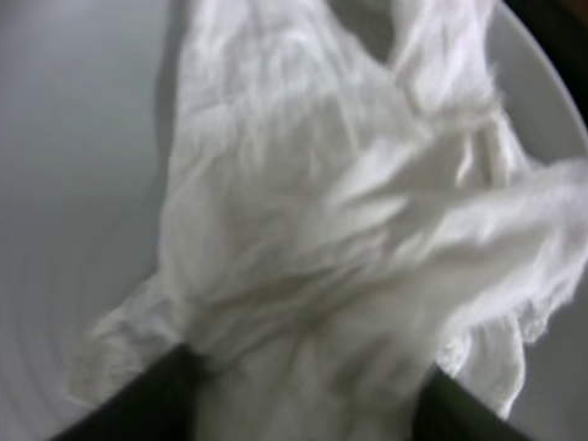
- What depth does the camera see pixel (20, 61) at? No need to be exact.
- 9 cm.
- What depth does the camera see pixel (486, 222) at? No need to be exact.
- 10 cm.
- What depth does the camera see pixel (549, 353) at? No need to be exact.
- 11 cm.
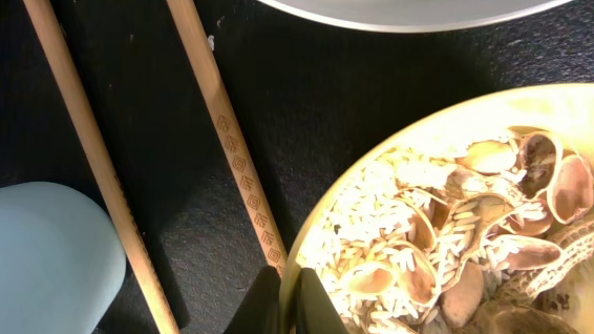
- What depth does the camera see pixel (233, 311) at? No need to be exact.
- 14 cm.
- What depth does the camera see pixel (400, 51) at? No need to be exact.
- 11 cm.
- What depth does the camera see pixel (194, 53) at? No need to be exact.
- 11 cm.
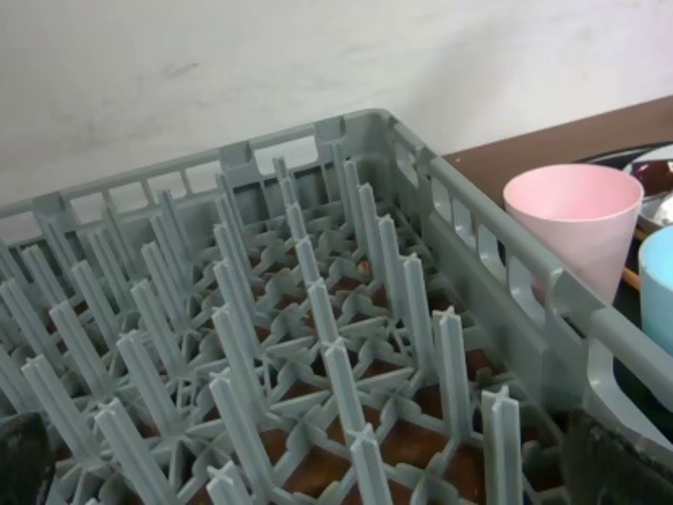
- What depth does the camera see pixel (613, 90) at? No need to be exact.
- 65 cm.
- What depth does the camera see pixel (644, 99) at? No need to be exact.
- 66 cm.
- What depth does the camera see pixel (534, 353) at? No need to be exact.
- 28 cm.
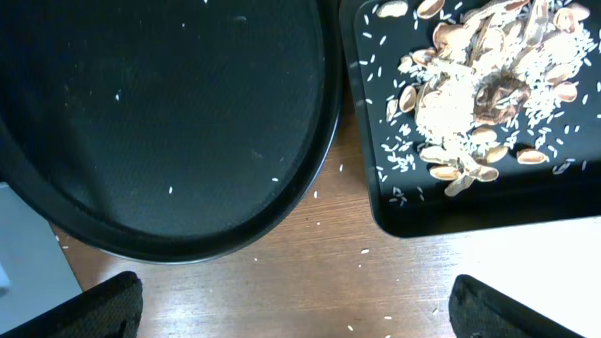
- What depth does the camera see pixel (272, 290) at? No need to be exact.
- 33 cm.
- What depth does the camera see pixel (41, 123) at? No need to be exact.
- 31 cm.
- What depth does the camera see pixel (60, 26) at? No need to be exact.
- 28 cm.
